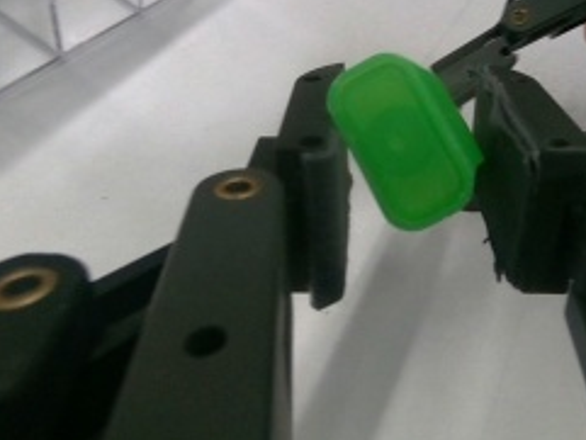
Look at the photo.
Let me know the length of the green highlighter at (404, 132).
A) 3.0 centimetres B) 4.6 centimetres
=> A
